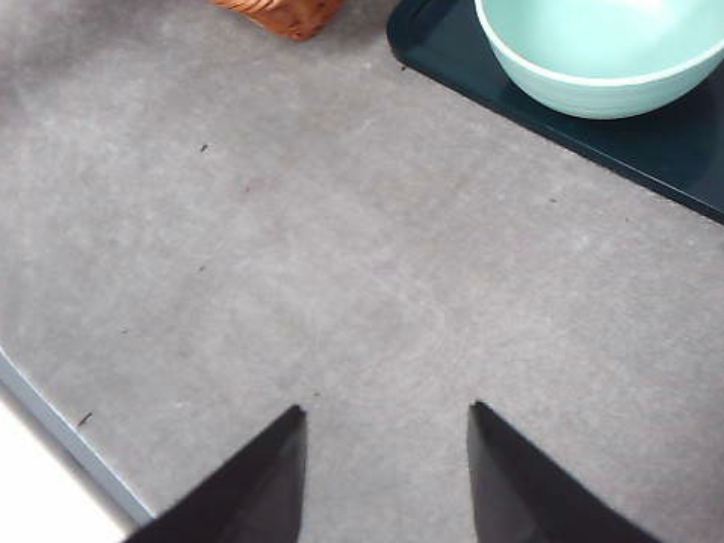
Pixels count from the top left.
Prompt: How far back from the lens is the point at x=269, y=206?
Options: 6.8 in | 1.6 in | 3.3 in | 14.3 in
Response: 14.3 in

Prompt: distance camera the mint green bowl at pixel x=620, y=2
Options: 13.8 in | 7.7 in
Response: 13.8 in

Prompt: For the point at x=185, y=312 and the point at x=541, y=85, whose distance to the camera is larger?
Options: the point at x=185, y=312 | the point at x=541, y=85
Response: the point at x=185, y=312

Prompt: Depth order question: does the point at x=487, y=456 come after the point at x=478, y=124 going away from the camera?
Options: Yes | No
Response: No

